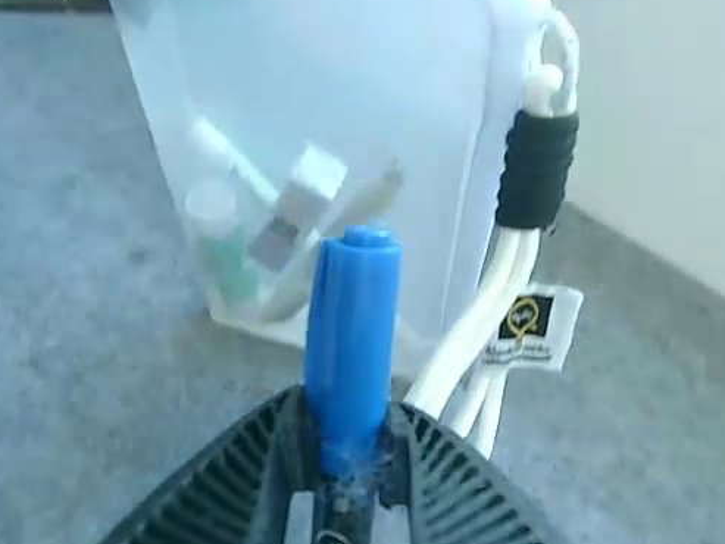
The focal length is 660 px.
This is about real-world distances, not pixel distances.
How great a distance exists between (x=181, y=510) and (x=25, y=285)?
0.265 metres

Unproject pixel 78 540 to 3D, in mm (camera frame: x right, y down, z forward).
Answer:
(-96, 91, 227)

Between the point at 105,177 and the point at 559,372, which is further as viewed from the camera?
the point at 105,177

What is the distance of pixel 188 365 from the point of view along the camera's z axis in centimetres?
30.0

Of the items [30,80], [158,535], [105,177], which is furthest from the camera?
[30,80]

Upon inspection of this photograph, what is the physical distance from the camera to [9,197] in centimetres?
37.1

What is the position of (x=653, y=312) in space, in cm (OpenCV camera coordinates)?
(18.4, 2.6, 41.4)

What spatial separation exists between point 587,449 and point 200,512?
25.6cm

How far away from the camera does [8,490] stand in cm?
23.6

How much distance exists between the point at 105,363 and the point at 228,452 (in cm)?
20.7

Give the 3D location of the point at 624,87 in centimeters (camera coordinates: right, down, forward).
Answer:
(18.1, -12.8, 45.8)

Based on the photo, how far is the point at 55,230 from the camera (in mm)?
357

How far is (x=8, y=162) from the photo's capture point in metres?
0.397

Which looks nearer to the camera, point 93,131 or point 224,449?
point 224,449

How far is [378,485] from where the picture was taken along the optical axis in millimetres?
121

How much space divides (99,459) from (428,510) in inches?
7.67

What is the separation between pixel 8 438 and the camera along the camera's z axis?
0.830ft

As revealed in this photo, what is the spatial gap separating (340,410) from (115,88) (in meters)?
0.453

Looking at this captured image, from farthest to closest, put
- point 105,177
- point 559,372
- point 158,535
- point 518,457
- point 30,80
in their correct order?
point 30,80
point 105,177
point 559,372
point 518,457
point 158,535

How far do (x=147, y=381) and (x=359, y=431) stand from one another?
193 mm

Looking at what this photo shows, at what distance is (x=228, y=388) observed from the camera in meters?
0.293

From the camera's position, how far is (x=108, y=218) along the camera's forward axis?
374mm
